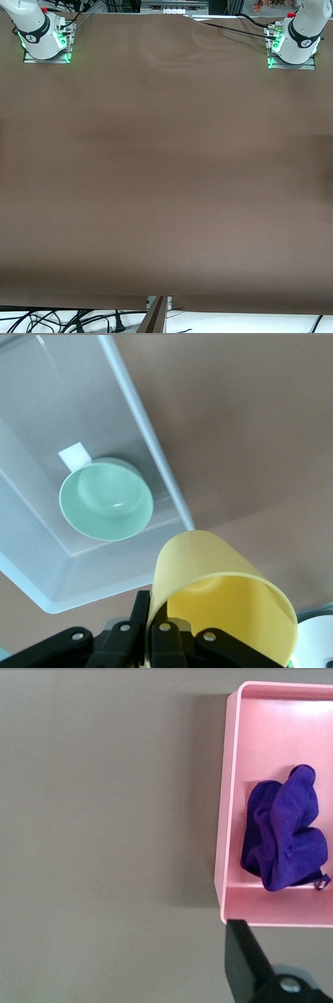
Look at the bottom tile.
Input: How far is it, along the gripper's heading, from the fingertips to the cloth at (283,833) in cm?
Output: 36.7 centimetres
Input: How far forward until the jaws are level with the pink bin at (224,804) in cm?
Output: 39.0 centimetres
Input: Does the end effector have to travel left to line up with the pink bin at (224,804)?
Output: No
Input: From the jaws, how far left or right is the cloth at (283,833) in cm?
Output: Right 21.1 centimetres
